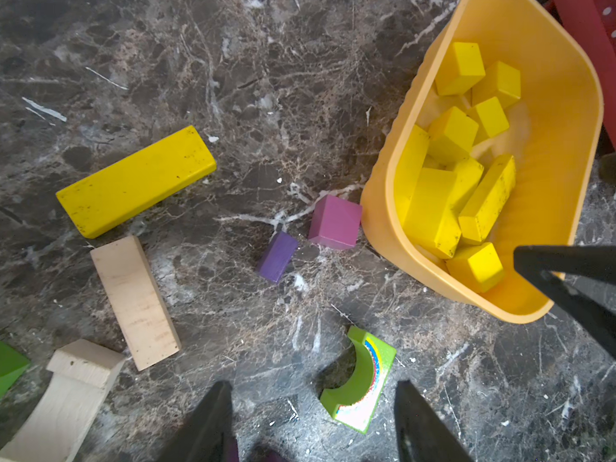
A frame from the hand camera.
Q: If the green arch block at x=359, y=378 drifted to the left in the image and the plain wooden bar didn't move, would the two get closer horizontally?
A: Yes
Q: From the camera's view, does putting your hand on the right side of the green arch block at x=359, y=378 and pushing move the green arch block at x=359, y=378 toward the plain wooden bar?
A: Yes
